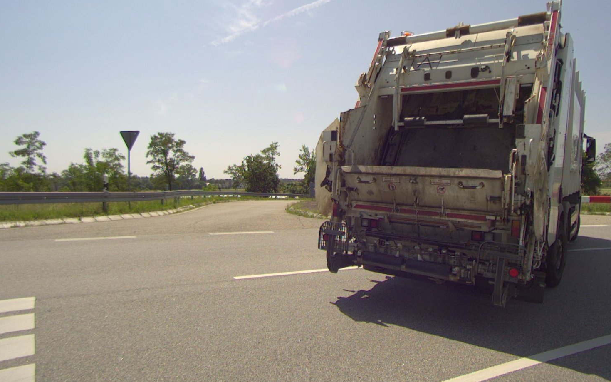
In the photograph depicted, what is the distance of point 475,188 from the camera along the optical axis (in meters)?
3.98

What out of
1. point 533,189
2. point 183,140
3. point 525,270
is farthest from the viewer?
point 183,140

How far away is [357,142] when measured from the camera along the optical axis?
558 centimetres

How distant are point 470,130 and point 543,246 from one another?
178 cm

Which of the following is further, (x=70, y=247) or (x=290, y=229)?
(x=290, y=229)

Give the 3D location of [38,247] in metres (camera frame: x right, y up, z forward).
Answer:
(-4.72, -0.96, 7.36)

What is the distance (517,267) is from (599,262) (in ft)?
15.9

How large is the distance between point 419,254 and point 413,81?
92.6 inches

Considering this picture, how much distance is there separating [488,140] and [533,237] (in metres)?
1.39

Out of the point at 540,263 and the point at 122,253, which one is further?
the point at 122,253

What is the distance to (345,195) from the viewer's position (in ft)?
16.6

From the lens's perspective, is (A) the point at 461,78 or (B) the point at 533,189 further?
(A) the point at 461,78

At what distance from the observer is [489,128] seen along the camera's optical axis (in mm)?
5222

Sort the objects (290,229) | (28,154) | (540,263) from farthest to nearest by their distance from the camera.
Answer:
(28,154), (290,229), (540,263)

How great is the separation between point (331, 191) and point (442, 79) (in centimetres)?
196

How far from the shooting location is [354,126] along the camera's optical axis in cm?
556

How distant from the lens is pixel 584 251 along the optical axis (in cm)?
845

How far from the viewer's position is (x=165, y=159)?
4026cm

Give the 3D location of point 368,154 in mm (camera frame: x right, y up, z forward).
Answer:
(899, 501, 5812)

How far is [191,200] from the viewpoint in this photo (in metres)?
23.1

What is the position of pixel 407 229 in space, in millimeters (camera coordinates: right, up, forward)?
(1206, -436, 4818)

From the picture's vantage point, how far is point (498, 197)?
3844 millimetres

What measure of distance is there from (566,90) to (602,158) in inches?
1338
